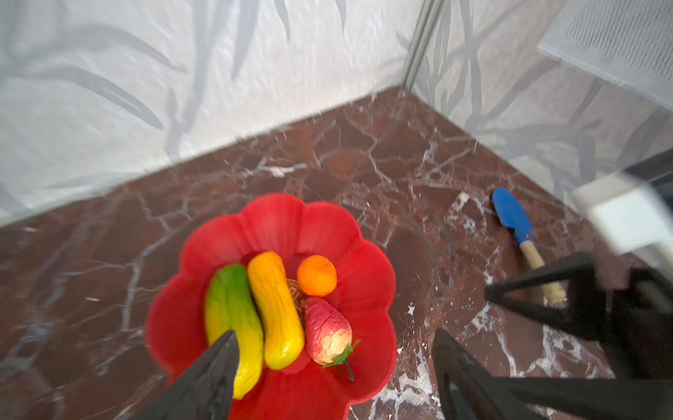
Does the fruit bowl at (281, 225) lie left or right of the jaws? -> Left
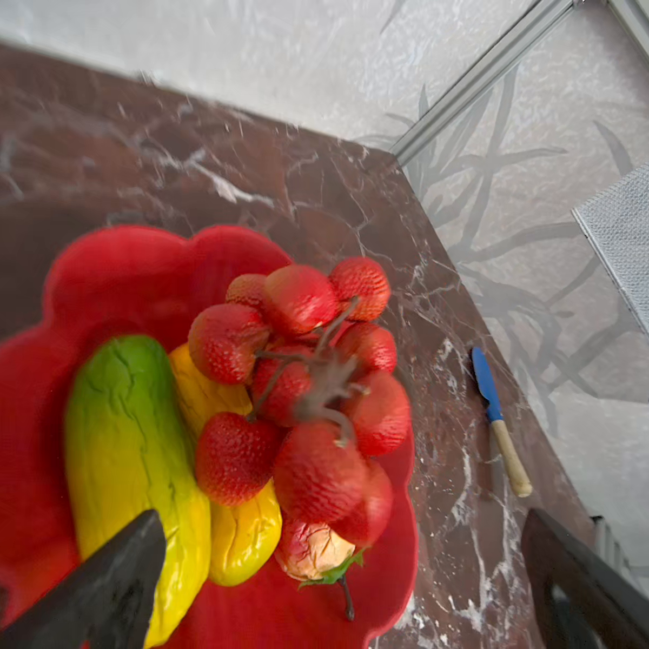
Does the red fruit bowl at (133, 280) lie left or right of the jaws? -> Left
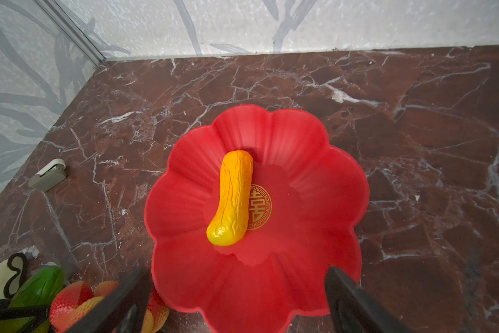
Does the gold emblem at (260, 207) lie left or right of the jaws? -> Right
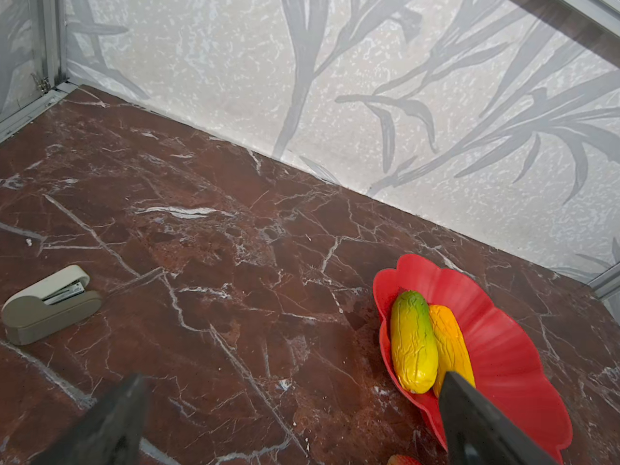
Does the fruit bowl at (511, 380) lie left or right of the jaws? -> Right
